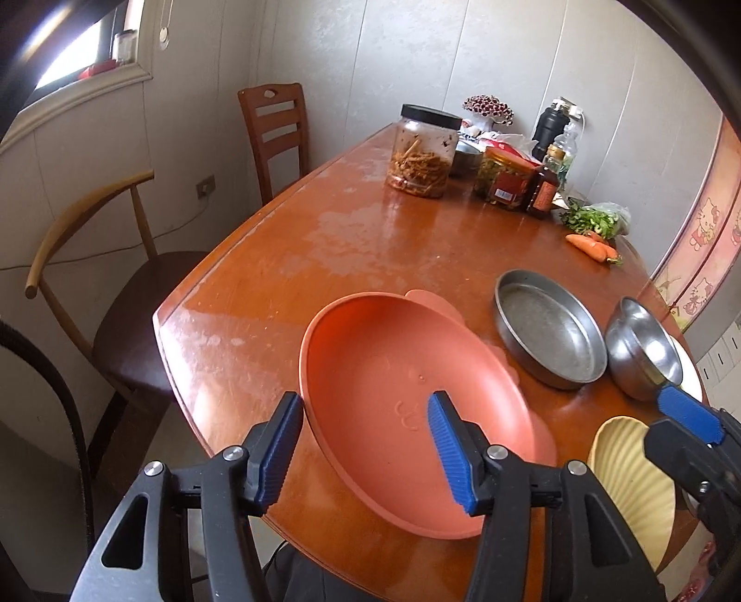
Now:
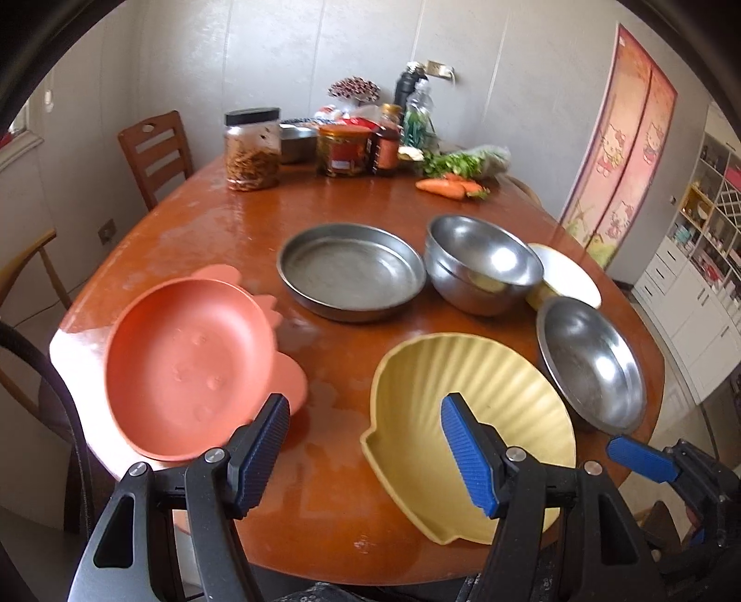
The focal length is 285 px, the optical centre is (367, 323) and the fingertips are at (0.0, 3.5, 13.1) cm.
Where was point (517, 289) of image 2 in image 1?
[667, 384]
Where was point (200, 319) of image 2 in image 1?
[417, 351]
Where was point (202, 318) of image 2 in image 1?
[420, 350]
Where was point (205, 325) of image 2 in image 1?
[424, 359]
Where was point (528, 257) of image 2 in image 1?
[673, 355]
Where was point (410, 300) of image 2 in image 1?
[597, 376]
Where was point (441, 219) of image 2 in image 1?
[625, 300]
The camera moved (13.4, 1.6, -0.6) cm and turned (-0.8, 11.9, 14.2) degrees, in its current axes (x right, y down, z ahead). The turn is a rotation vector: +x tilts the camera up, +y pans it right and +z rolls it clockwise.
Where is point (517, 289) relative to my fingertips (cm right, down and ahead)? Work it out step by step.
Match in image 1: (667, 384)
Lens distortion: too large to triangulate
Estimated depth ≈ 20.5 cm
Right of the camera ≈ 12.0 cm
Down from the camera ≈ -2.7 cm
Offset = (right, down, depth) - fingertips = (12.0, -2.7, 20.5) - (0.0, 3.5, 13.1) = (12.0, -6.2, 7.4) cm
Between the fingers? no
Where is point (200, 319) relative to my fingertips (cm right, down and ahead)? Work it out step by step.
Match in image 1: (417, 351)
Lens distortion: too large to triangulate
Estimated depth ≈ 20.5 cm
Right of the camera ≈ -13.7 cm
Down from the camera ≈ -0.3 cm
Offset = (right, down, depth) - fingertips = (-13.7, -0.3, 20.5) - (0.0, 3.5, 13.1) = (-13.7, -3.8, 7.4) cm
Between the fingers? no
